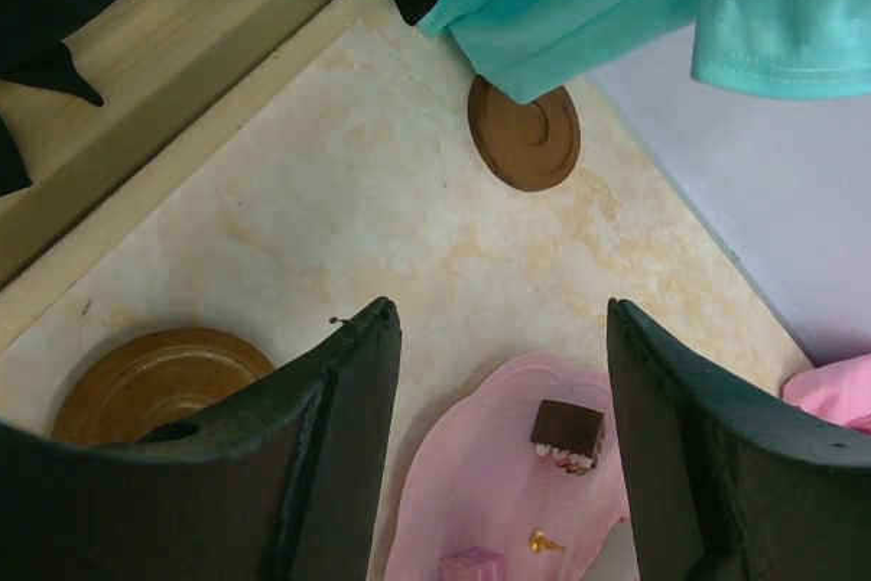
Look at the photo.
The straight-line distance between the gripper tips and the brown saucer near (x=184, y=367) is 23.7 centimetres.
